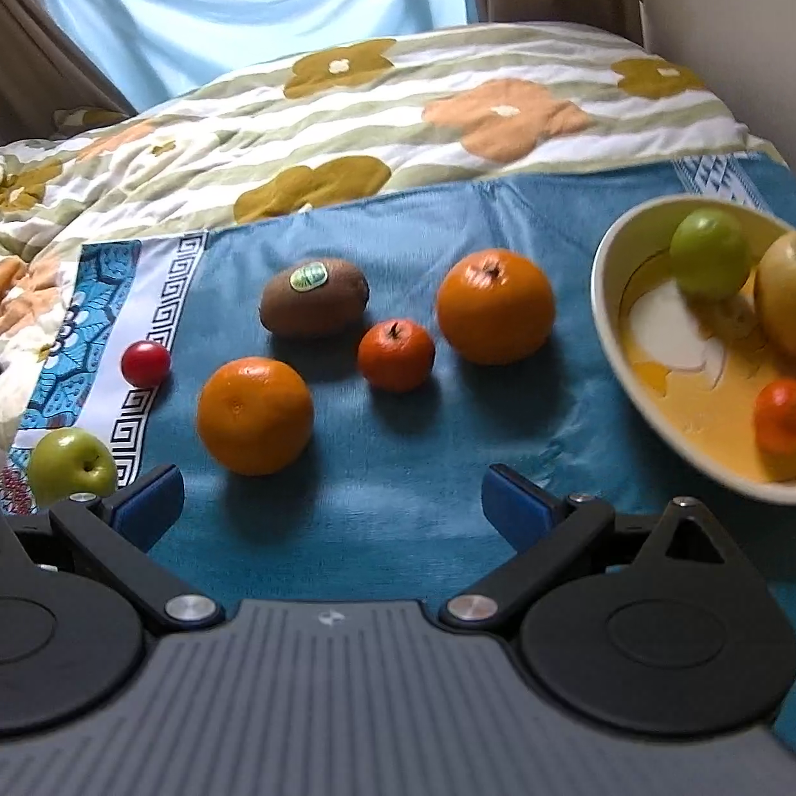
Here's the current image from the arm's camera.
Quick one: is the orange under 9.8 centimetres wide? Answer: Yep.
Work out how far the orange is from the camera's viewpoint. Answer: 21.9 centimetres.
